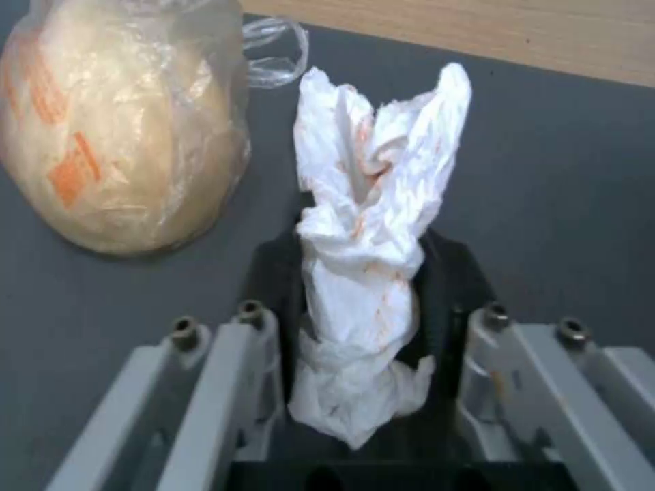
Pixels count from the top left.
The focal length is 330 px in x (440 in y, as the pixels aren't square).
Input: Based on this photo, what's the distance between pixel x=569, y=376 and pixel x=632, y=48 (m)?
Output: 0.235 meters.
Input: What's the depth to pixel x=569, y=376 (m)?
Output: 0.062 meters.
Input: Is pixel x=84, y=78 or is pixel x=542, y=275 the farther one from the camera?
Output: Pixel x=542, y=275.
